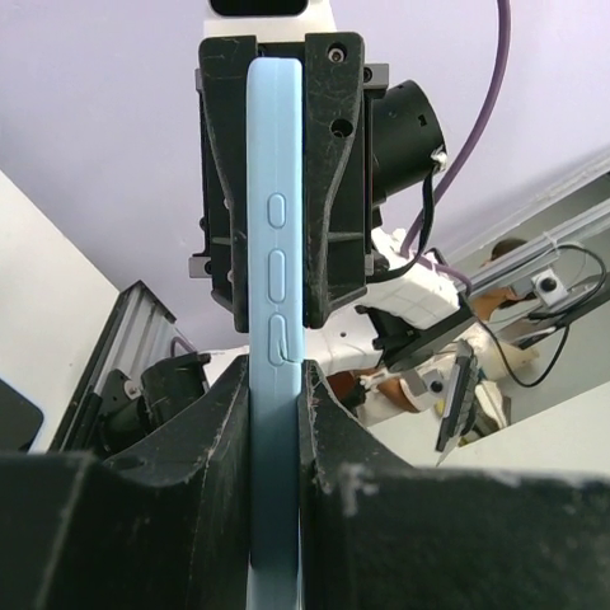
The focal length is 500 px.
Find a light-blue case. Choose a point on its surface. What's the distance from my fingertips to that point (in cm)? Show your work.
Where the fingertips would meet: pixel (277, 368), depth ≈ 14.9 cm
Light-blue case: pixel (276, 79), depth ≈ 11.3 cm
Forward = object depth - fingertip depth = 11.3 - 14.9 = -3.6 cm
Right of the fingertips ≈ 0.1 cm
Down from the fingertips ≈ -7.0 cm
Distance = √(forward² + right² + down²) = √((-3.6)² + 0.1² + (-7.0)²) = 7.9 cm
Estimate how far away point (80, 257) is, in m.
0.712
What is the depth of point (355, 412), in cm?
159.1
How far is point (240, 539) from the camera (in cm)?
10.2
